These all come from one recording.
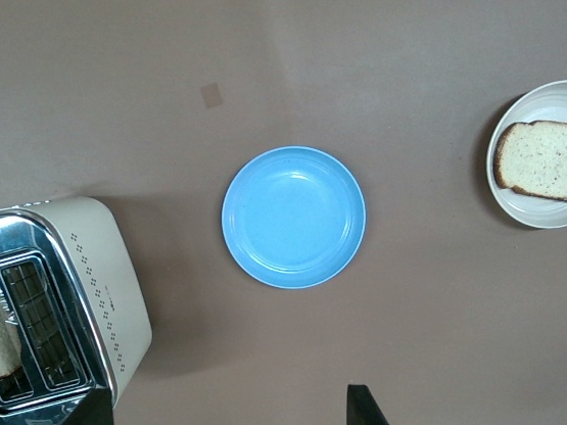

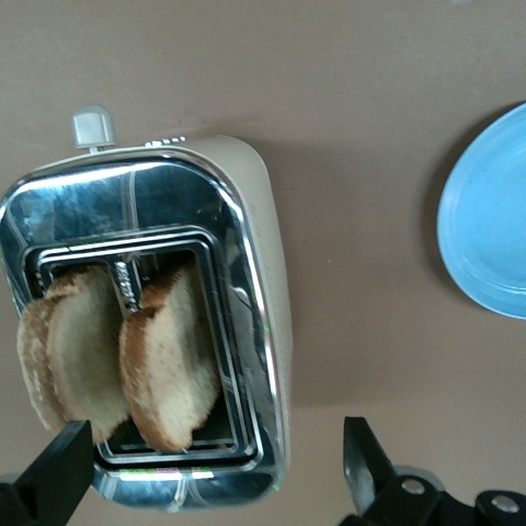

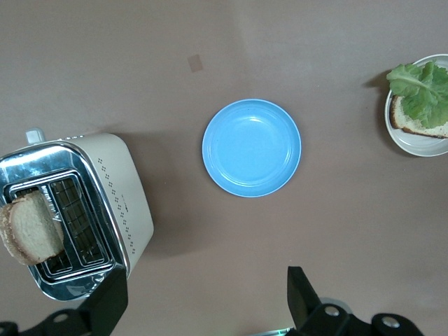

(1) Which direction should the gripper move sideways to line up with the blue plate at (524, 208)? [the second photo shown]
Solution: right
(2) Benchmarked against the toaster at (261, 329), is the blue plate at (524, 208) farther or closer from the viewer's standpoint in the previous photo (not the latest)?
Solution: farther
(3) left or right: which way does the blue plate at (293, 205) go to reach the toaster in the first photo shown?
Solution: left
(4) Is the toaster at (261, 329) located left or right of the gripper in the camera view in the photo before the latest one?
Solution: right
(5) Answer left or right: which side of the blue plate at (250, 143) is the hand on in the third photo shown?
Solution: left
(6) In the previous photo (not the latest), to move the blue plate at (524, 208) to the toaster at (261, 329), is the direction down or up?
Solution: down
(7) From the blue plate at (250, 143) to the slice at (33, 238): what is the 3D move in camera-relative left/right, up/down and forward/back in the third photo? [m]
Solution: 0.323 m left, 0.152 m down, 0.177 m back
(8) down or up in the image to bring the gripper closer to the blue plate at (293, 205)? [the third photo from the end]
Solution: up
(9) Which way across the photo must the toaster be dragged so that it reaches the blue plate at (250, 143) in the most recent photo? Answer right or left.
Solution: right
